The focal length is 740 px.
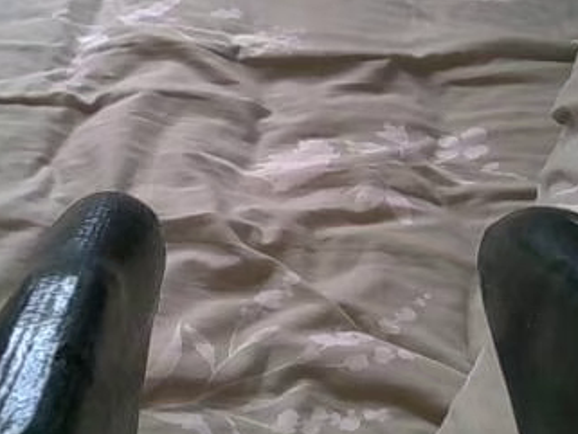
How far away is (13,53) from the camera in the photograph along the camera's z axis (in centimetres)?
60.6

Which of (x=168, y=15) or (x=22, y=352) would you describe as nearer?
(x=22, y=352)

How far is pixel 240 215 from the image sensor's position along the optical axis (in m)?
0.503

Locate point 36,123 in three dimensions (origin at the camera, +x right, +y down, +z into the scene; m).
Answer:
(-0.193, -0.072, 0.551)

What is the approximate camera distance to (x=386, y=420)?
1.342ft

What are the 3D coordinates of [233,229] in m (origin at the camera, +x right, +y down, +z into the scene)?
(-0.038, 0.009, 0.492)

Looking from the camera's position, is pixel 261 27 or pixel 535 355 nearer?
pixel 535 355

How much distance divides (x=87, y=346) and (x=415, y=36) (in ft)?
2.102

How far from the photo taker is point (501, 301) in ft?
0.328

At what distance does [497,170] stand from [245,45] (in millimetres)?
241

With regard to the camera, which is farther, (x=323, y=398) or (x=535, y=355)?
(x=323, y=398)

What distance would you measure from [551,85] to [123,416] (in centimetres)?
61.8

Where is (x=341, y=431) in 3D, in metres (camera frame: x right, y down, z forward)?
(0.028, 0.117, 0.402)

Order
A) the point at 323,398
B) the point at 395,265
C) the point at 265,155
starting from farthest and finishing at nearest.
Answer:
the point at 265,155 → the point at 395,265 → the point at 323,398

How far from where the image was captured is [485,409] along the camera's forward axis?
34.1cm

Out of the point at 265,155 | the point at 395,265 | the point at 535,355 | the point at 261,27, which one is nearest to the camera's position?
the point at 535,355

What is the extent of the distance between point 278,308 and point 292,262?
39 millimetres

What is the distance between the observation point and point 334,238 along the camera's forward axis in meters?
0.498

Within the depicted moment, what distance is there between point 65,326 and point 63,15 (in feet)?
2.093

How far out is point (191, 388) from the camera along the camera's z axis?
1.344 feet

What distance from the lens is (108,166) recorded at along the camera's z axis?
52.4 centimetres

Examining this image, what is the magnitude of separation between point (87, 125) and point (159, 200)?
0.330 feet

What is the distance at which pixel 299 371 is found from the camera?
0.424 meters
